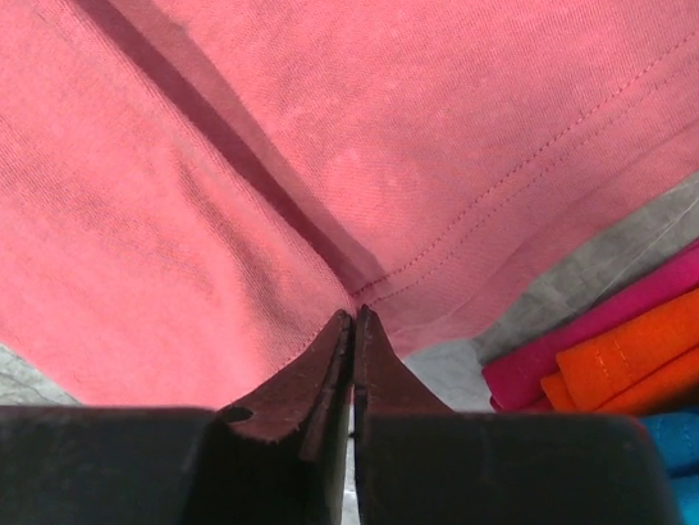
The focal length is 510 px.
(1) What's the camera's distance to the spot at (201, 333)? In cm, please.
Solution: 16.5
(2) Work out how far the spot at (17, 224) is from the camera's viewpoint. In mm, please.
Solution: 147
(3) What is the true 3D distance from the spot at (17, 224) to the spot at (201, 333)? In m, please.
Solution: 0.061
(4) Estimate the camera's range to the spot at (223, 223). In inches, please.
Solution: 5.8
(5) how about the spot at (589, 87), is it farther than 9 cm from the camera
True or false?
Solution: True
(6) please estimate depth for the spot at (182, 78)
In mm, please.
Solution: 129
